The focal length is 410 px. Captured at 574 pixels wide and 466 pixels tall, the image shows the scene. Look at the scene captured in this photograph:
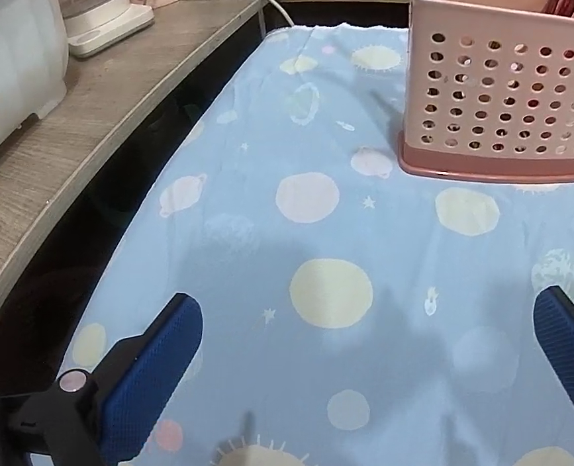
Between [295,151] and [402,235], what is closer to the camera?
[402,235]

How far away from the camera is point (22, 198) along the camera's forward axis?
30.9 centimetres

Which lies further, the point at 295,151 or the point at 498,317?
the point at 295,151

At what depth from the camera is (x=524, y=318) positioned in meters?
0.221

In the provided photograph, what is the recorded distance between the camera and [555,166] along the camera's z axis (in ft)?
0.910

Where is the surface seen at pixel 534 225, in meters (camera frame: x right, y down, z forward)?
(0.181, -0.001, 0.261)

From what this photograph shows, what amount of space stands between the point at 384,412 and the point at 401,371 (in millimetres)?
27

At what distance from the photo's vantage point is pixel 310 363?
9.18 inches

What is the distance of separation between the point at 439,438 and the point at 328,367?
0.076m

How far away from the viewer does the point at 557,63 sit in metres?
0.211

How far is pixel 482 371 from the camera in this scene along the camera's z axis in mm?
208

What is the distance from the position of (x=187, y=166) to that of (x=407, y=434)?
11.07 inches

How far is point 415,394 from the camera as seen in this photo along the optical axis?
210 millimetres

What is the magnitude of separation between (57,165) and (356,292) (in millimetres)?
286

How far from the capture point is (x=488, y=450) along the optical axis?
179 mm

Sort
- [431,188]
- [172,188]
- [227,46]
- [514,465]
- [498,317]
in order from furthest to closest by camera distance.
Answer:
1. [227,46]
2. [172,188]
3. [431,188]
4. [498,317]
5. [514,465]

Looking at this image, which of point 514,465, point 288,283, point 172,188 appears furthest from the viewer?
point 172,188

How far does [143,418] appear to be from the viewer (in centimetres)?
8.1

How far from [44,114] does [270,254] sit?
0.333 metres

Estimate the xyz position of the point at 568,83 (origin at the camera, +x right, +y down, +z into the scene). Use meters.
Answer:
(0.195, -0.101, 0.220)

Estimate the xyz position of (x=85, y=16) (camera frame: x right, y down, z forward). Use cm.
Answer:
(-32.0, -30.3, 49.6)

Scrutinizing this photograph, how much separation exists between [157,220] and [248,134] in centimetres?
11.9
